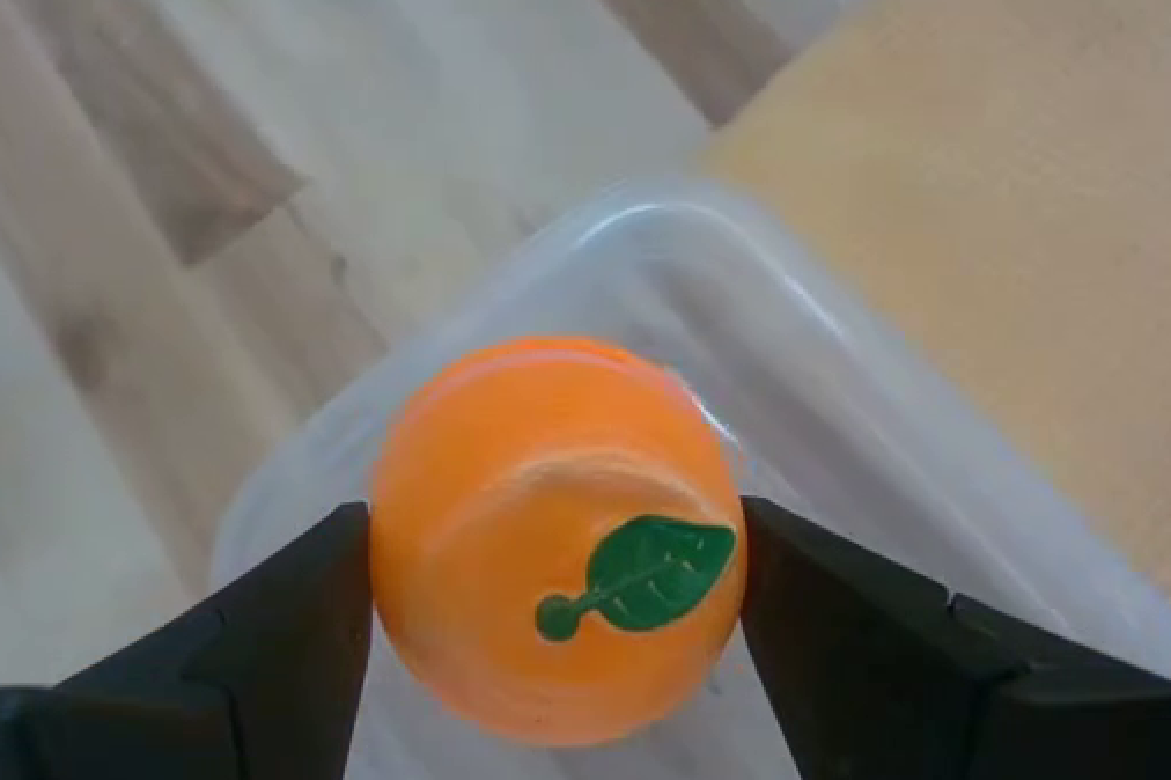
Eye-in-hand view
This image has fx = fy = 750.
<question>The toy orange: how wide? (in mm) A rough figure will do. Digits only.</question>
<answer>45</answer>
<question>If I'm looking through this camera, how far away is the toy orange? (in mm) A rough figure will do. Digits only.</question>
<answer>86</answer>
